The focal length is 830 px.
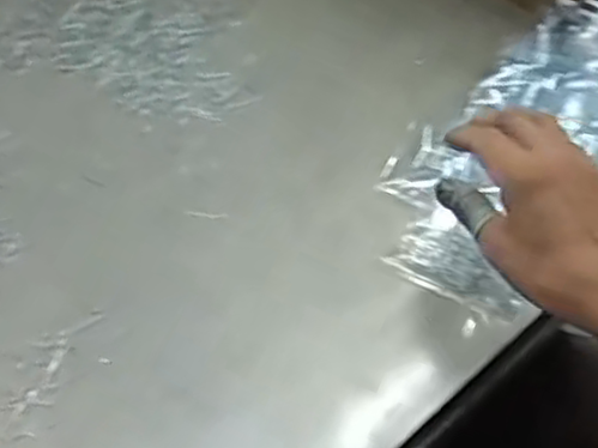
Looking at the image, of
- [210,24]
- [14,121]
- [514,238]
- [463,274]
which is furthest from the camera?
[210,24]

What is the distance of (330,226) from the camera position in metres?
0.573

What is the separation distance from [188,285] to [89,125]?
0.191 m

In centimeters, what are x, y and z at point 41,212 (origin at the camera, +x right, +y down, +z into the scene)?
(-18.2, -0.8, 58.7)

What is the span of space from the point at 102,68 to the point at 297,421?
375 millimetres

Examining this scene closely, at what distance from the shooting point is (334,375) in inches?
19.93

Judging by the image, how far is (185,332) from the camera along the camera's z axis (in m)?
0.513

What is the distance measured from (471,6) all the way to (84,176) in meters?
0.392

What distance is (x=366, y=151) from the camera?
632 mm

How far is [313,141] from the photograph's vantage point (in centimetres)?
63.4

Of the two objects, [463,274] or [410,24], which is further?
[410,24]

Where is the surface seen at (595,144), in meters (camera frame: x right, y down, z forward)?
(0.211, -0.057, 0.599)

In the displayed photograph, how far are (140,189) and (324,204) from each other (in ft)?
0.437

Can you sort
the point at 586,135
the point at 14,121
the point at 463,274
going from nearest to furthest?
the point at 463,274
the point at 586,135
the point at 14,121

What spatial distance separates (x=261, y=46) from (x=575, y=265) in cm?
40.2

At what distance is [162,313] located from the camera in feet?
1.719

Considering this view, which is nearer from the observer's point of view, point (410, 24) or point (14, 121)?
point (14, 121)

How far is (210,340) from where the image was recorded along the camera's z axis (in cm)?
51.2

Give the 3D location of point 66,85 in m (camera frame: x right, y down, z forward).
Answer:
(-0.194, -0.116, 0.700)

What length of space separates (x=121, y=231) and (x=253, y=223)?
9.1 centimetres

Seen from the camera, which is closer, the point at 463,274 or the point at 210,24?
the point at 463,274

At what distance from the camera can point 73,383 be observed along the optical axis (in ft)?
1.599

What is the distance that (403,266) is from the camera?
54.9cm
